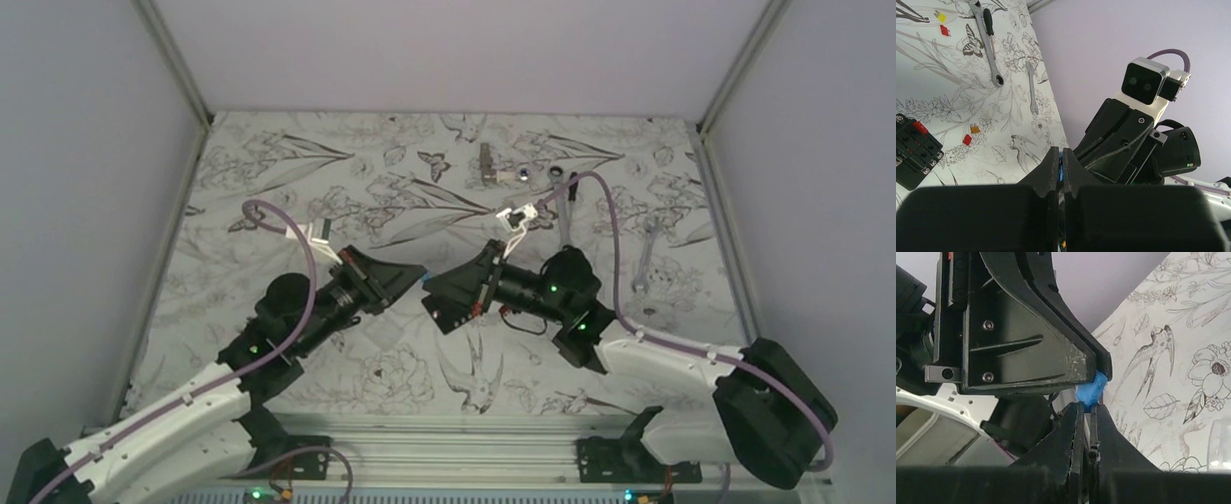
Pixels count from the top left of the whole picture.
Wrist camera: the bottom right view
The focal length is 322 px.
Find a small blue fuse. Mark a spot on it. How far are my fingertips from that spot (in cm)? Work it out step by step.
Where the fingertips would meet: at (1078, 411), depth ~ 14.9 cm
Small blue fuse: at (1092, 392), depth ~ 13.9 cm
Forward = object depth - fingertip depth = 13.9 - 14.9 = -1.0 cm
Right of the fingertips ~ 0.6 cm
Down from the fingertips ~ -0.9 cm
Total distance = sqrt(forward**2 + right**2 + down**2) = sqrt((-1.0)**2 + 0.6**2 + (-0.9)**2) = 1.5 cm
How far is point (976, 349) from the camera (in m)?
0.171
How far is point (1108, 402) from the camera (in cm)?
53.7
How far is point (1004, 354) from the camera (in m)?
0.172
